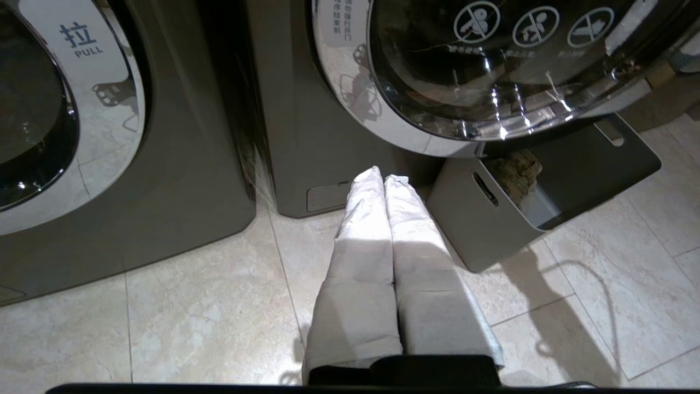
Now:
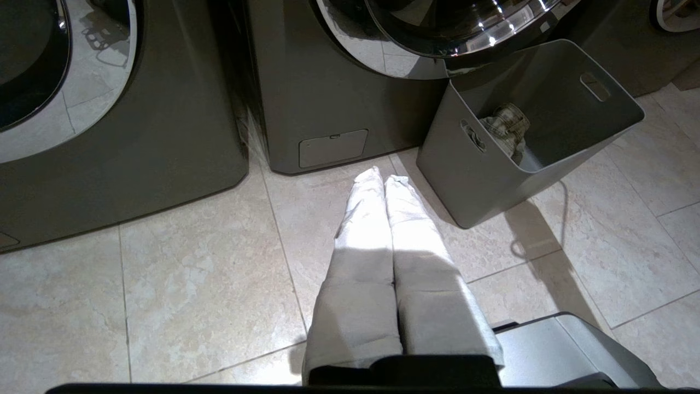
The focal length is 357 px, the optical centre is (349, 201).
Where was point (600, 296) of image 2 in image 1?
[616, 344]
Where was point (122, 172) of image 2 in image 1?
[129, 228]
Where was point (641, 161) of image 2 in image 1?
[655, 196]
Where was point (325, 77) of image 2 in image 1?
[334, 133]
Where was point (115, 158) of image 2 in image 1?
[122, 217]
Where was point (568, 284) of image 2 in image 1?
[582, 331]
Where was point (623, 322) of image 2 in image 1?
[641, 372]
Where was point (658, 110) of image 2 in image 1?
[672, 141]
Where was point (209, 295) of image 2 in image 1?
[215, 346]
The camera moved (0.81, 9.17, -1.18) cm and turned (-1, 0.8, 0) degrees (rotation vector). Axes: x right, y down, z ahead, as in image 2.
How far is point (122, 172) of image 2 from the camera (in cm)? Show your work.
In image 1: (129, 228)
Lens distortion: small
Corrected for the turn = (129, 228) rotated by (1, -0.8, 0) degrees = (122, 222)
Disparity in y = 222 - 172 = 50 px
Pixels from centre = 222 - 201 = 21 px
Depth = (focal length · move down - pixels from centre · move ahead) / disparity = (357 · 9.17 - 21 · (-1.18)) / 50 = (3273.69 - (-24.78)) / 50 = 3298.47 / 50 = 66.0 cm
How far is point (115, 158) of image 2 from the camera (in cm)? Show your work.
In image 1: (122, 217)
Lens distortion: small
Corrected for the turn = (122, 217) rotated by (1, -0.8, 0) degrees = (115, 211)
Disparity in y = 211 - 158 = 53 px
Pixels from centre = 211 - 201 = 10 px
Depth = (focal length · move down - pixels from centre · move ahead) / disparity = (357 · 9.17 - 10 · (-1.18)) / 53 = (3273.69 - (-11.8)) / 53 = 3285.49 / 53 = 62.0 cm
